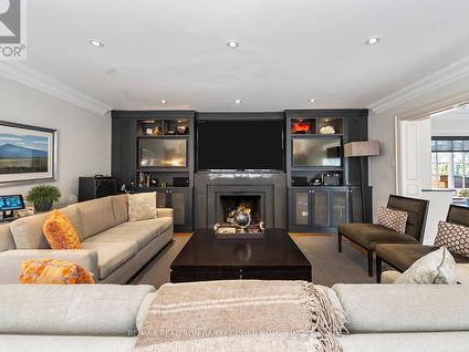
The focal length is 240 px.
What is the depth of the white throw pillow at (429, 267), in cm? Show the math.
Endpoints: (394, 280), (457, 280)
Real span ≈ 29.9 cm
Apparent span = 457 - 394 = 63 px
Depth = focal length × real span / apparent span = 240 × 29.9 / 63 = 113.9 cm
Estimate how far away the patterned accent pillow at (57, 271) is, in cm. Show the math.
Endpoints: (20, 274), (93, 275)
Real span ≈ 34.9 cm
Apparent span = √((93 - 20)² + (275 - 274)²) = 73 px
Depth = focal length × real span / apparent span = 240 × 34.9 / 73 = 114.7 cm
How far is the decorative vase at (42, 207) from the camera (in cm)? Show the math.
Endpoints: (33, 205), (53, 204)
Real span ≈ 23.2 cm
Apparent span = √((53 - 33)² + (205 - 204)²) = 20 px
Depth = focal length × real span / apparent span = 240 × 23.2 / 20 = 278.4 cm
